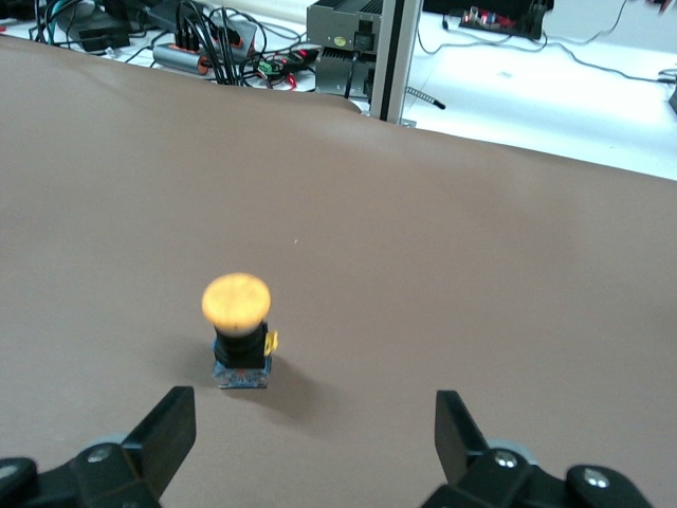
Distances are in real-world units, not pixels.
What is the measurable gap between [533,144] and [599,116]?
17.7 centimetres

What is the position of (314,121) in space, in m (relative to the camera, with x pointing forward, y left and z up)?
(0.538, 0.036, 0.180)

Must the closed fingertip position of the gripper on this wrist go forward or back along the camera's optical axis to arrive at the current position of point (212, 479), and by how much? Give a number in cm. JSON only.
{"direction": "forward", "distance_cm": 6.5}

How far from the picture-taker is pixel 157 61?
2.158 feet

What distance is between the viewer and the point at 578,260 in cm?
37.8

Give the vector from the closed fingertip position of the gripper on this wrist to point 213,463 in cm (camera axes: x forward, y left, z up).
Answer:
(7.2, 6.4, -5.6)

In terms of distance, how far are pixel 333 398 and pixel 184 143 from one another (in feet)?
1.20

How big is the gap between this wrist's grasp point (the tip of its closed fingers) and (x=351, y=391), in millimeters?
114

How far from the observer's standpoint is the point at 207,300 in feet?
0.76

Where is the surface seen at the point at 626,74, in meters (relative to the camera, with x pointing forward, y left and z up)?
(0.780, -0.547, 0.353)

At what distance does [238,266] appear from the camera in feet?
1.15

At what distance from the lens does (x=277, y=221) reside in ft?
1.29

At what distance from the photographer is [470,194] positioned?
0.44 m

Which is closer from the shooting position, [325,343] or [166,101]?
[325,343]

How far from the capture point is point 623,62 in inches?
32.76

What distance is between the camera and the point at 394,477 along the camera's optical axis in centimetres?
23.6

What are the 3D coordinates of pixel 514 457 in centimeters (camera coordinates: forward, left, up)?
(10.3, -4.4, -5.1)

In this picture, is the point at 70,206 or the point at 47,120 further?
the point at 47,120

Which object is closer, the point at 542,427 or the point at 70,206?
the point at 542,427

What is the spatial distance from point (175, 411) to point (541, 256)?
346 millimetres

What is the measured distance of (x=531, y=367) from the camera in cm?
29.4

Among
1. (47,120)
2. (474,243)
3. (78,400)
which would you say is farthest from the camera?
(47,120)

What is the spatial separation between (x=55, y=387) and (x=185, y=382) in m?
0.08

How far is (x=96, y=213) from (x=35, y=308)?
0.380 feet

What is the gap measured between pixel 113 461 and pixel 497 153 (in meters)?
0.51

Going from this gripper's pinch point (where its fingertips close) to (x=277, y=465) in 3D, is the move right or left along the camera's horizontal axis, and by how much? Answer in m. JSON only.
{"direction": "left", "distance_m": 0.027}

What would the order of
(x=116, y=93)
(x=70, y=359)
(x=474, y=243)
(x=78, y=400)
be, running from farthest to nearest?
(x=116, y=93), (x=474, y=243), (x=70, y=359), (x=78, y=400)
